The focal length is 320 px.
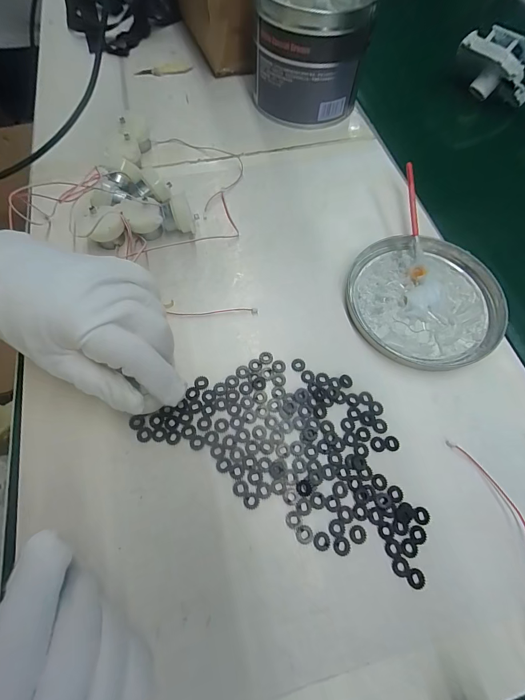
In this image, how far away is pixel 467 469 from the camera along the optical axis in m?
0.224

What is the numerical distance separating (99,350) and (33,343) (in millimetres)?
38

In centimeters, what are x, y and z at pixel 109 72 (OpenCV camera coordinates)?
(-20.2, -36.6, 42.3)

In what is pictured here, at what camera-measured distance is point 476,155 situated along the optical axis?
0.470m

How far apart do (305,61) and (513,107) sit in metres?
0.305

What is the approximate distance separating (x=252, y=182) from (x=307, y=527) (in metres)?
0.326

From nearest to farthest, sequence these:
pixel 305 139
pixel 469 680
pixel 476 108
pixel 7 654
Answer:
pixel 7 654
pixel 469 680
pixel 305 139
pixel 476 108

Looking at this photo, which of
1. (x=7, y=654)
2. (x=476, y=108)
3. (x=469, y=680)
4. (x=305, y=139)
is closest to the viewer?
(x=7, y=654)

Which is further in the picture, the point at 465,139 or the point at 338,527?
the point at 465,139

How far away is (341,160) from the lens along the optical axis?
0.358m

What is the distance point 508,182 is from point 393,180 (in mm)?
255

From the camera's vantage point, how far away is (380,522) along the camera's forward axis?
210mm

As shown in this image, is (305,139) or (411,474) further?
(305,139)

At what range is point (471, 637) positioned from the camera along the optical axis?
0.185 metres

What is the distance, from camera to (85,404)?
230mm

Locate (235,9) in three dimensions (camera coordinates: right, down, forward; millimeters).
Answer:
(-30, -381, 358)

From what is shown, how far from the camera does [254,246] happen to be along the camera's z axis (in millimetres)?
305

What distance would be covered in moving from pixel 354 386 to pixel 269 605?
0.497 feet

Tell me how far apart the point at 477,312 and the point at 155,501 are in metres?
0.298

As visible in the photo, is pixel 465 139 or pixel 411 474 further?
pixel 465 139

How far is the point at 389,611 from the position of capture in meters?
0.190

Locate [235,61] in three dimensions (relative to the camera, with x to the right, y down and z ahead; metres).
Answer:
(-0.036, -0.374, 0.416)

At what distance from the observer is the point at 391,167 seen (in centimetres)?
35.8
